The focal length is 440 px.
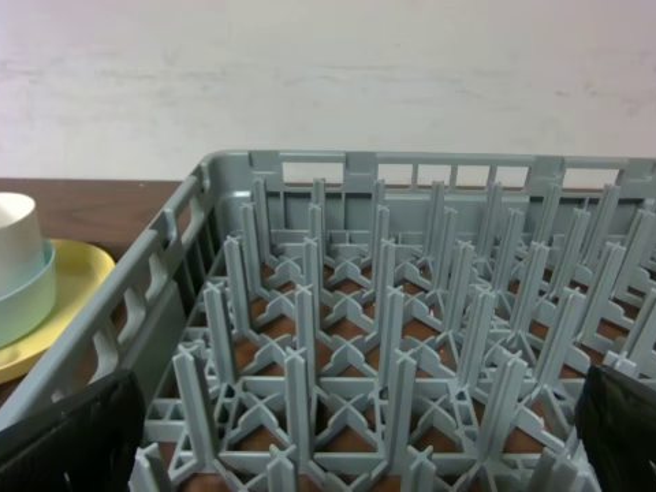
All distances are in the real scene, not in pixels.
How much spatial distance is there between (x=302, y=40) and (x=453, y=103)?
0.649 feet

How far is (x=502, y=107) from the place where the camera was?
0.543 meters

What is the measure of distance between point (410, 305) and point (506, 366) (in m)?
0.142

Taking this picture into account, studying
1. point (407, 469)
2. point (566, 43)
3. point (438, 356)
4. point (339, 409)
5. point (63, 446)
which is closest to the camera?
point (63, 446)

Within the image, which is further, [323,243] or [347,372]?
[323,243]

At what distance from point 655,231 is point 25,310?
0.550 metres

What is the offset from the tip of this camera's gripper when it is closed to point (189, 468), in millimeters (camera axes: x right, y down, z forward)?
(-81, 87, 151)

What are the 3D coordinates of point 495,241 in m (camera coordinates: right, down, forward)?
(0.168, -0.005, 0.435)

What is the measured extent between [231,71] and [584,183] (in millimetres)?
435

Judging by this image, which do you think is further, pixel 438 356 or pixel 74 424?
pixel 438 356

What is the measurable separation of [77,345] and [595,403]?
213 millimetres

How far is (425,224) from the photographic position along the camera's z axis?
440 millimetres

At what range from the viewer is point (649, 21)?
48.4 centimetres

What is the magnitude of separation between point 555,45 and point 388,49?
197 millimetres

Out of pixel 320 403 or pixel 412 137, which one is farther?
pixel 412 137

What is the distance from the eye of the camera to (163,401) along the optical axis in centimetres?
28.4

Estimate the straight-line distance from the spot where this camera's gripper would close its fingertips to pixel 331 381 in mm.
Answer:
206

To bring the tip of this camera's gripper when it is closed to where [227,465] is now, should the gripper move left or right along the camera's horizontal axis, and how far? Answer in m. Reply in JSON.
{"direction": "left", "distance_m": 0.061}

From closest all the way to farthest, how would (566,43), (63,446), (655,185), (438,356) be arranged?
(63,446), (438,356), (655,185), (566,43)

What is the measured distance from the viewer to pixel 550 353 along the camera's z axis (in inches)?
11.15

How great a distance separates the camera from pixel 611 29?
49.1cm

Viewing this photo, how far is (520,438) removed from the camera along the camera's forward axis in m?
0.271

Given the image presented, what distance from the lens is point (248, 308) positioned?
34.5 centimetres

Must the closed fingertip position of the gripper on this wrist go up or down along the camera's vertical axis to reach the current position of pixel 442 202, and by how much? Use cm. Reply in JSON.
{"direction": "up", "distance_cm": 7.5}

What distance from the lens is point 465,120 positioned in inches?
21.84

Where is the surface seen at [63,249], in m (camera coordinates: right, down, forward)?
(-0.257, 0.003, 0.446)

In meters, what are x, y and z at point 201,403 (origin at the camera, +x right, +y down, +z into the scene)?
(-0.065, 0.082, 0.233)
